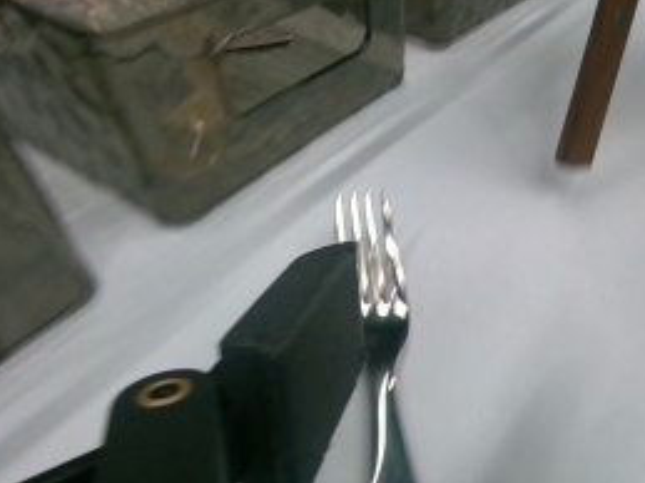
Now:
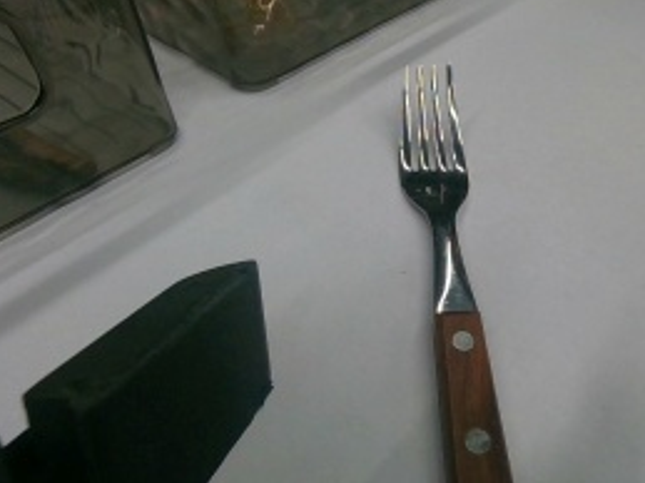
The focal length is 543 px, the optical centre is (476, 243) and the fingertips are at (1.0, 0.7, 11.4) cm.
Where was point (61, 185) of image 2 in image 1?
out of view
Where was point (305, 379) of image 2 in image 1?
out of view
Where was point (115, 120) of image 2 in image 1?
[18, 284]
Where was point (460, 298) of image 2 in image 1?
[395, 472]
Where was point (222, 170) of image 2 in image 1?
[146, 327]
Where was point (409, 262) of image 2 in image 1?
[345, 428]
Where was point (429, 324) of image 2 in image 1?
out of view
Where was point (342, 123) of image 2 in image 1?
[278, 254]
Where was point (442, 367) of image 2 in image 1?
out of view
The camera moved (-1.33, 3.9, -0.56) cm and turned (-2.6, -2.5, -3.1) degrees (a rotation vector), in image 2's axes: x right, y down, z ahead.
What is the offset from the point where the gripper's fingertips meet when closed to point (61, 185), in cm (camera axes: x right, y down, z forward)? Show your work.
In image 1: out of view, so can't triangulate
Estimated depth ≈ 16.4 cm
Right of the camera ≈ -12.7 cm
Down from the camera ≈ -1.8 cm
From the fingertips = (right, down, depth) − fingertips = (-12.7, -1.8, 16.4) − (1.0, 0.7, 11.4) = (-13.7, -2.5, 5.0) cm
Between the fingers? no
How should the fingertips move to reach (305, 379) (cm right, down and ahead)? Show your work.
In image 1: out of view, so can't triangulate
Estimated depth ≈ 14.0 cm
Right of the camera = (x − centre x) × depth ÷ focal length = (305 − 476) × 14.0 ÷ 543 = -4.4 cm
Down from the camera = (y − centre y) × depth ÷ focal length = (379 − 243) × 14.0 ÷ 543 = 3.5 cm
From the fingertips = (right, down, depth) − fingertips = (-4.4, 3.5, 14.0) − (1.0, 0.7, 11.4) = (-5.4, 2.8, 2.6) cm
Between the fingers? no
